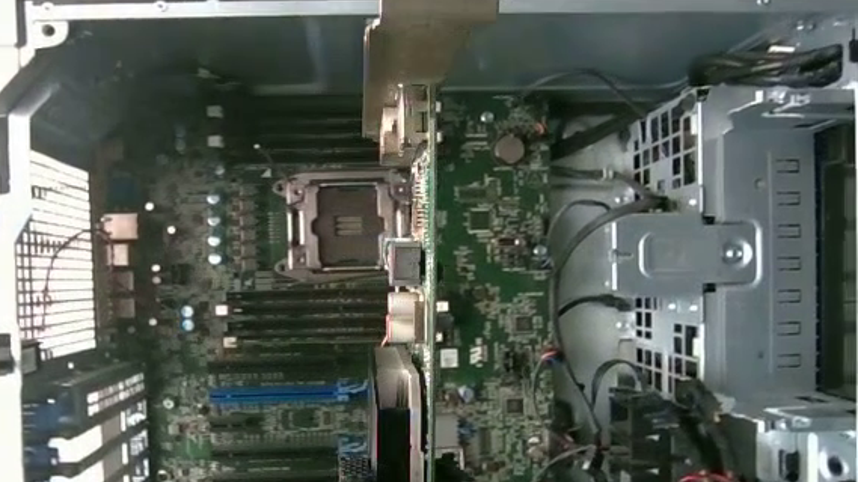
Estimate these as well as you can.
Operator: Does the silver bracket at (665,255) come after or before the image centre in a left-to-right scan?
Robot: After
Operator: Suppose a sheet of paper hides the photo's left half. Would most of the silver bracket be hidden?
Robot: No
